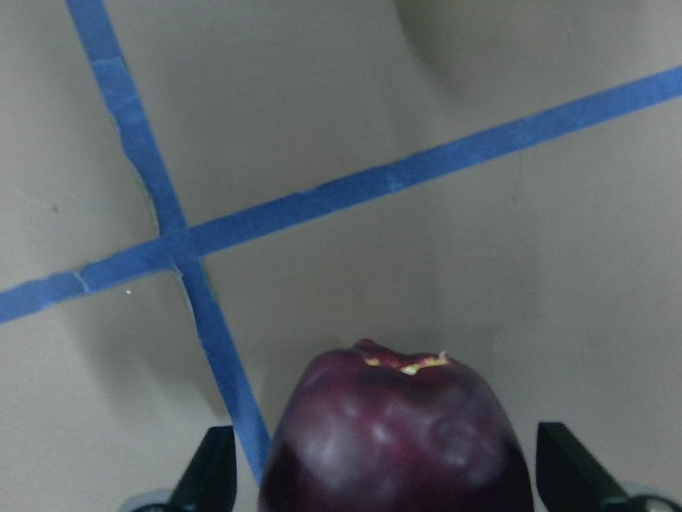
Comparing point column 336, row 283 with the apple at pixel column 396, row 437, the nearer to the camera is the apple at pixel column 396, row 437.
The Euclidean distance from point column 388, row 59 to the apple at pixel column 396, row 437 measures 0.11 m.
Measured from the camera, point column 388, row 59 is 0.15 m away.
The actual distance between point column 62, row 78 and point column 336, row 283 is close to 0.10 m.
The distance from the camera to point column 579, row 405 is 0.19 m.
